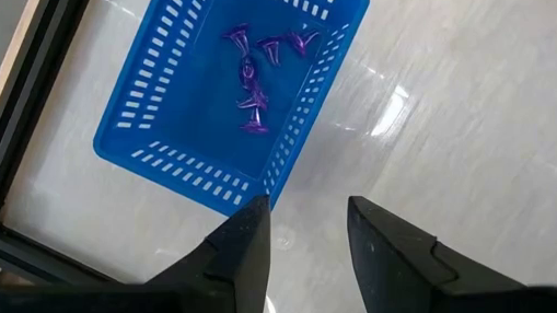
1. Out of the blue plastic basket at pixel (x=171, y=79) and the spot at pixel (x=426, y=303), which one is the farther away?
The blue plastic basket at pixel (x=171, y=79)
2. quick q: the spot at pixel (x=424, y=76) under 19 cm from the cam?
No
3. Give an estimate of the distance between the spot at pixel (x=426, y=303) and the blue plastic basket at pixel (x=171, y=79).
22.5 cm
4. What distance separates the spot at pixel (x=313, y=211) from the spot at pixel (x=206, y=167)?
8.6 cm
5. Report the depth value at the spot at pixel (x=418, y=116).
25.7 cm
